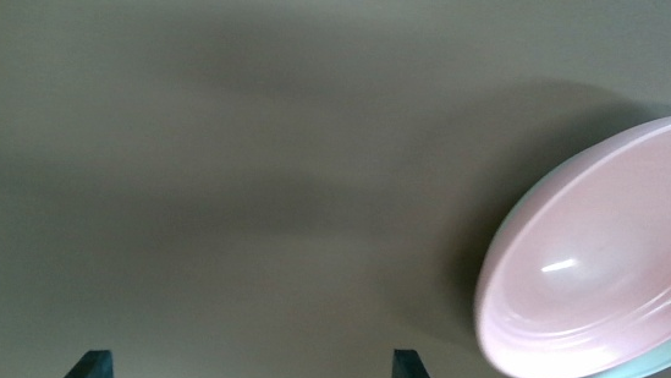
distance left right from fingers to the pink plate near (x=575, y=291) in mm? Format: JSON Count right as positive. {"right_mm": 204}
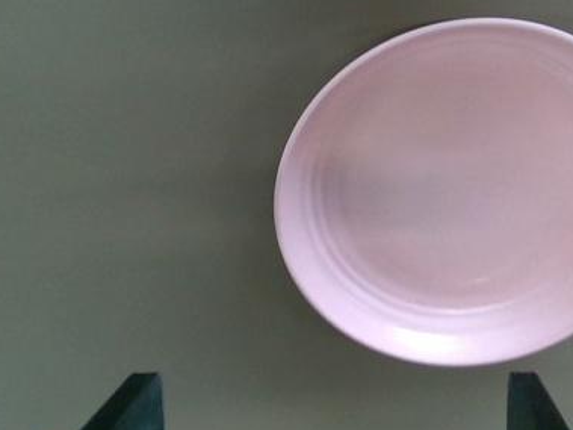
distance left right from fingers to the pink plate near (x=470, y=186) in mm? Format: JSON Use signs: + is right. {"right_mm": 62}
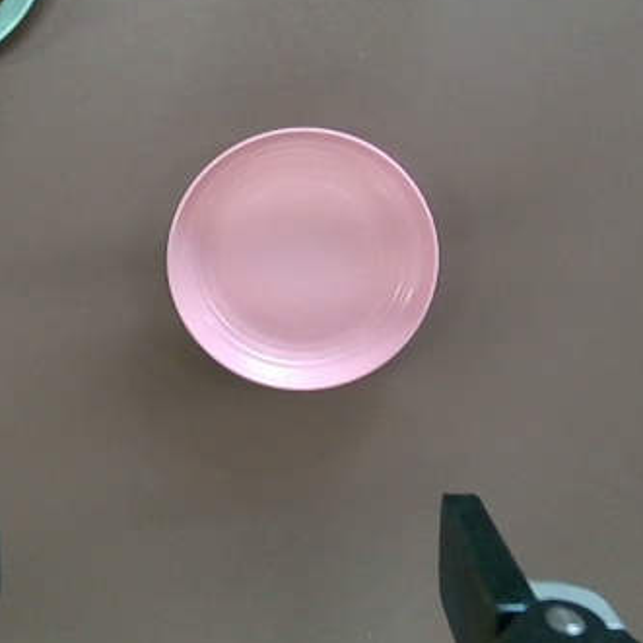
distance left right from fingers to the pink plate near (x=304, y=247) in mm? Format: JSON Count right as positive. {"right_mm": 36}
